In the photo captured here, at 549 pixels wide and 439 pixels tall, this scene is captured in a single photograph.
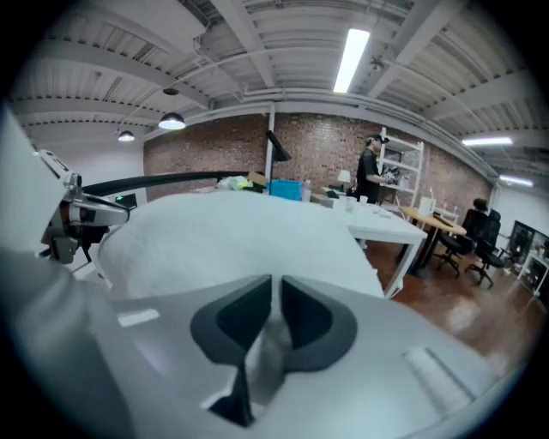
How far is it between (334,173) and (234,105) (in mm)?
2998

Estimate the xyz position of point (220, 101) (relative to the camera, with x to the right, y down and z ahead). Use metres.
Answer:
(-1.484, -3.024, 2.675)

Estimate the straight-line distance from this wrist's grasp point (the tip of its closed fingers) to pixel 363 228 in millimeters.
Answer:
700

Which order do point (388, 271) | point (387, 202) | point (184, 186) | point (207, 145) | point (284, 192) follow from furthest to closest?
1. point (184, 186)
2. point (207, 145)
3. point (387, 202)
4. point (388, 271)
5. point (284, 192)

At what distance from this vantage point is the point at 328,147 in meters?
2.46

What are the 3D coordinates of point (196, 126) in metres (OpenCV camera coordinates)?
(-2.274, -2.510, 2.958)

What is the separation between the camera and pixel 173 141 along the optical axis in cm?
325.5

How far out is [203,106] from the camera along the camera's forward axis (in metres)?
2.49

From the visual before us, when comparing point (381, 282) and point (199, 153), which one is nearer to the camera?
point (381, 282)

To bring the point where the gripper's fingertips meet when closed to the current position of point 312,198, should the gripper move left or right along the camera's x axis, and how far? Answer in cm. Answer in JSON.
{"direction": "right", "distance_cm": 31.8}

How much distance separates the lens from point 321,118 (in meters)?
2.32

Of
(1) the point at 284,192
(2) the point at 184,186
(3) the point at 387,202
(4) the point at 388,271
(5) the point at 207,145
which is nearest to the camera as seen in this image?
(1) the point at 284,192

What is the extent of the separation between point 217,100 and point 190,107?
3.205 ft

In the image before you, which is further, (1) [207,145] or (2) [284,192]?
(1) [207,145]

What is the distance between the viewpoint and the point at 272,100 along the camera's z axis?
236.9 centimetres

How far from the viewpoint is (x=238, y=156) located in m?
2.96

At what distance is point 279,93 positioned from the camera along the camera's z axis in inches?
79.13

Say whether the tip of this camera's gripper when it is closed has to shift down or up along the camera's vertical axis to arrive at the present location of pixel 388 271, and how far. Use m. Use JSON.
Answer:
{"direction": "down", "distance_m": 0.672}

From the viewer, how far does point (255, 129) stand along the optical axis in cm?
269.6

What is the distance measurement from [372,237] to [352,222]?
140 millimetres

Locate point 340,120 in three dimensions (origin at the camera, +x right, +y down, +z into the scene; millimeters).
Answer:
(1367, -1986, 2234)

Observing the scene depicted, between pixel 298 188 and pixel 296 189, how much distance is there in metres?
0.03

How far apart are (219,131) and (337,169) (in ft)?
10.04

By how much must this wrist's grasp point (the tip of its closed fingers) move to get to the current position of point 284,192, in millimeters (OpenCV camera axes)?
(78, -230, 963)

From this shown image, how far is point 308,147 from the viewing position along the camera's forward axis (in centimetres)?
256.2

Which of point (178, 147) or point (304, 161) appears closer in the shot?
point (304, 161)

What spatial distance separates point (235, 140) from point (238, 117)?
23.58 inches
